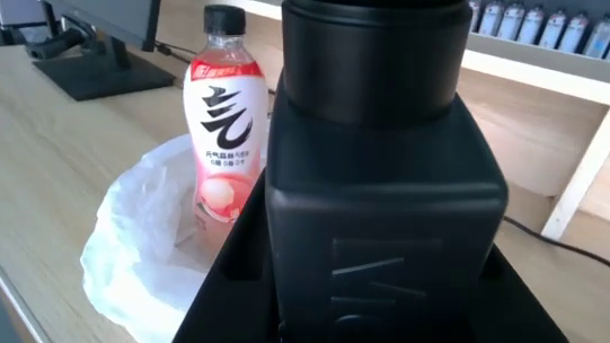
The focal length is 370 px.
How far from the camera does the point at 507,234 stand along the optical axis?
0.423 metres

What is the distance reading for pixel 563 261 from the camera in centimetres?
39.3

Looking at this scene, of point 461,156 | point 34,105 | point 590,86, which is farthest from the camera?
point 34,105

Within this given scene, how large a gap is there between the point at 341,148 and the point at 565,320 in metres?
0.380

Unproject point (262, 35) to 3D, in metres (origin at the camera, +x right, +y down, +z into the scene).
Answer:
(-0.078, -0.248, 0.683)

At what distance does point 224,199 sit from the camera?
12.46 inches

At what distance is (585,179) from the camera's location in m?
0.366

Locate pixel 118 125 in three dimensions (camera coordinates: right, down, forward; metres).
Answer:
(-0.275, -0.067, 0.556)

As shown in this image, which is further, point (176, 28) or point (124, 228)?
point (176, 28)

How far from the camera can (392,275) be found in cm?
6.3

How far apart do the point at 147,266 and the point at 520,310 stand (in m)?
0.227

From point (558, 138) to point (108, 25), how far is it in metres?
0.670

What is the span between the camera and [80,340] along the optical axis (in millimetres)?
271

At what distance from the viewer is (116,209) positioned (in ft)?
0.878

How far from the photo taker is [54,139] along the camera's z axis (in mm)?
506

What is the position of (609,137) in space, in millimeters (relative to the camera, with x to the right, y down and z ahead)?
(296, -34, 341)

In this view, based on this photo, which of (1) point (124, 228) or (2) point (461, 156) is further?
(1) point (124, 228)

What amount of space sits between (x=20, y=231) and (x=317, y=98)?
1.327ft

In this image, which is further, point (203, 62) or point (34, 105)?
point (34, 105)

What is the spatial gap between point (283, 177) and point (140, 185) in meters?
0.278

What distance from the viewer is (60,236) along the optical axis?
357mm

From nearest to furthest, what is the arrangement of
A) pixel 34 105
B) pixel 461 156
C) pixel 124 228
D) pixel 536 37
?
pixel 461 156 → pixel 124 228 → pixel 34 105 → pixel 536 37

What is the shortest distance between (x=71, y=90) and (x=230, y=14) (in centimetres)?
50.5
